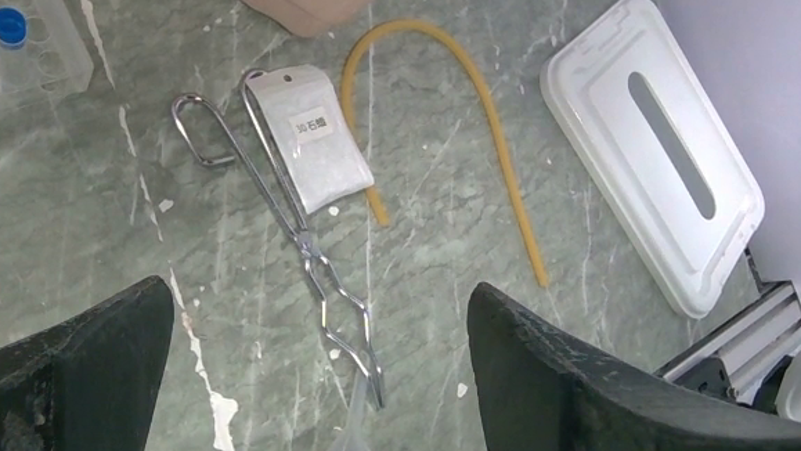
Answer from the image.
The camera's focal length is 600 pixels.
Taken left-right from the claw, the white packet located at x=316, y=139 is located 1.4 cm to the left.
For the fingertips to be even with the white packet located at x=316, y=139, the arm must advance 21.3 cm.
